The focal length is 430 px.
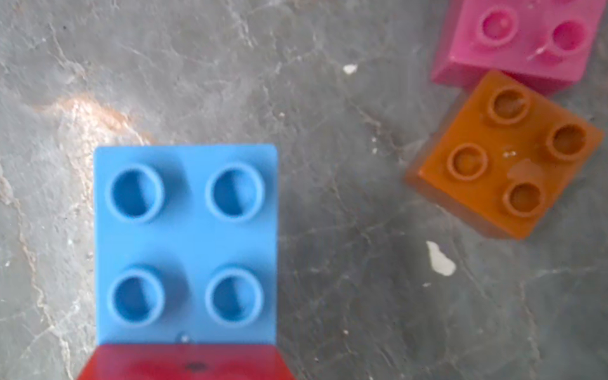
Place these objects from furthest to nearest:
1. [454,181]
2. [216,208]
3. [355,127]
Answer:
[355,127], [454,181], [216,208]

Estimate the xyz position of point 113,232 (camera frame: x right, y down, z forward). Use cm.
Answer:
(-3.2, 0.6, 6.7)

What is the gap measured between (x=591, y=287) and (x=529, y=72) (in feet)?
0.21

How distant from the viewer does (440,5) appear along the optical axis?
15.8 cm

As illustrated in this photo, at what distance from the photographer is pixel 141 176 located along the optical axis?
6.8cm

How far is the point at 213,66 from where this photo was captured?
15.4cm

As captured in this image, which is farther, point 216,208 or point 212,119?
point 212,119

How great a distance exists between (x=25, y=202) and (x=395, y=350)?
0.477 feet

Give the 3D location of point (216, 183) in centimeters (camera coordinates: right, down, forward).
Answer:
(-1.5, -0.1, 7.2)

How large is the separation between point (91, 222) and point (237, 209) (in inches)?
4.01

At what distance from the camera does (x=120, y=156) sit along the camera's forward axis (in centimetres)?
6.8

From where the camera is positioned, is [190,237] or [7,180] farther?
[7,180]

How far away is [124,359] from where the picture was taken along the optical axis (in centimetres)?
5.9

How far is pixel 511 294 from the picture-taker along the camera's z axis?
152mm

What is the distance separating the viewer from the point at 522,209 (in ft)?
0.44

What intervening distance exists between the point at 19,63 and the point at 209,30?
0.08 meters

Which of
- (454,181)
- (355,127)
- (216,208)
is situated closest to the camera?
(216,208)

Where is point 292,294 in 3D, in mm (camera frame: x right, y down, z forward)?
(-5, 34, 149)

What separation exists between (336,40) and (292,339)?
3.71 inches

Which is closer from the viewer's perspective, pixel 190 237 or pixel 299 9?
pixel 190 237

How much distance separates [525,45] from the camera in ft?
0.46

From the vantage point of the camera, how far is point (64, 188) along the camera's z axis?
0.15 m

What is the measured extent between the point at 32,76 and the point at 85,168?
0.04 metres
